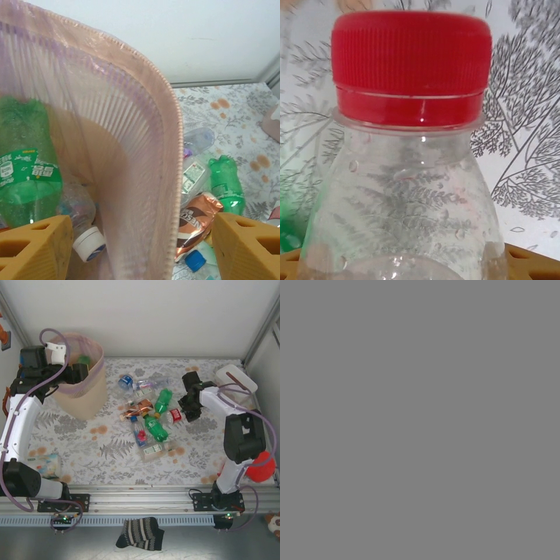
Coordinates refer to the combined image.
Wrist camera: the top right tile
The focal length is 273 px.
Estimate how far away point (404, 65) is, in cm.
6.0
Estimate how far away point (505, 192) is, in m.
0.143
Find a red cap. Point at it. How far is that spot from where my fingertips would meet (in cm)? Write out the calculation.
Where the fingertips would meet: at (407, 258), depth ~ 9.4 cm
Red cap: at (411, 59), depth ~ 6.0 cm
Ahead = object depth - fingertip depth = 6.0 - 9.4 = -3.4 cm
Right of the fingertips ~ 0.1 cm
Down from the fingertips ~ -5.6 cm
Distance = sqrt(ahead**2 + right**2 + down**2) = sqrt((-3.4)**2 + 0.1**2 + (-5.6)**2) = 6.6 cm
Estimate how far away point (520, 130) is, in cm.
13.0
